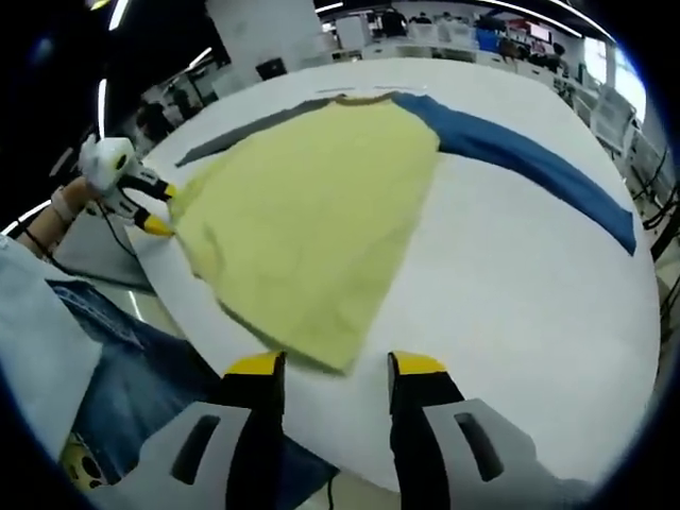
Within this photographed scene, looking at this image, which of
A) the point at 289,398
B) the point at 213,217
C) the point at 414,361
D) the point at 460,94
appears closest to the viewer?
the point at 414,361

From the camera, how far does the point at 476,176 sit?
0.177 m

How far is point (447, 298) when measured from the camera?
0.413ft

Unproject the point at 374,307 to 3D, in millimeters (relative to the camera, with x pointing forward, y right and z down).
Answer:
(133, 23, 32)

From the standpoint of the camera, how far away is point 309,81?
25.12 inches

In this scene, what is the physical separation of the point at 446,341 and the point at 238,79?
7.974 ft

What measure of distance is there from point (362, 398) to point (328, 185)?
18.3 centimetres

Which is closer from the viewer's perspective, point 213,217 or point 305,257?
point 305,257

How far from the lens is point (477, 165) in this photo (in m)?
0.186

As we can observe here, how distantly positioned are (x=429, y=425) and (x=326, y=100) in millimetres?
503

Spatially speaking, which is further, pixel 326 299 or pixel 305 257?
pixel 305 257

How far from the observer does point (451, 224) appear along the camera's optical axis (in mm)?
155

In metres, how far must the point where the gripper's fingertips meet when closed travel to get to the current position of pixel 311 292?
0.045

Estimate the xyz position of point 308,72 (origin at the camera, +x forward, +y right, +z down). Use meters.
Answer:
(0.808, -0.130, -0.873)

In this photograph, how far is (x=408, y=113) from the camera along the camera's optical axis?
0.907ft

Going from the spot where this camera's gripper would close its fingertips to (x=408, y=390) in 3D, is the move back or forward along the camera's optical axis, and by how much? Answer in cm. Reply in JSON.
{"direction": "back", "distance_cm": 5.6}

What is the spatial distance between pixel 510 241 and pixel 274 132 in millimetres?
390

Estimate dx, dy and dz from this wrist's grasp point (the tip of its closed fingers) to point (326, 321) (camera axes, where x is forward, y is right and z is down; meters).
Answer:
(0.004, -0.017, -0.015)

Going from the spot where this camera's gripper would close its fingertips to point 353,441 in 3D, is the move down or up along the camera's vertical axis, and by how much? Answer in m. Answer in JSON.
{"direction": "down", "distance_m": 0.047}

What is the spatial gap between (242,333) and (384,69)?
2.658 feet

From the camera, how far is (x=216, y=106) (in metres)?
1.088

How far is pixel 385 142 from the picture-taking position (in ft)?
0.773

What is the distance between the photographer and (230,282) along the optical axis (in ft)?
0.568

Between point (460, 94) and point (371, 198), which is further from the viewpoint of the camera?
point (460, 94)

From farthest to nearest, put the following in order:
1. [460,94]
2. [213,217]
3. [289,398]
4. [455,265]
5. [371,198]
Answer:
1. [460,94]
2. [213,217]
3. [371,198]
4. [455,265]
5. [289,398]

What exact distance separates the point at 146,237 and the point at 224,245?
250mm

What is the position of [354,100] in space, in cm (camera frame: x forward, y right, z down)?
(34.3, 3.4, -28.6)
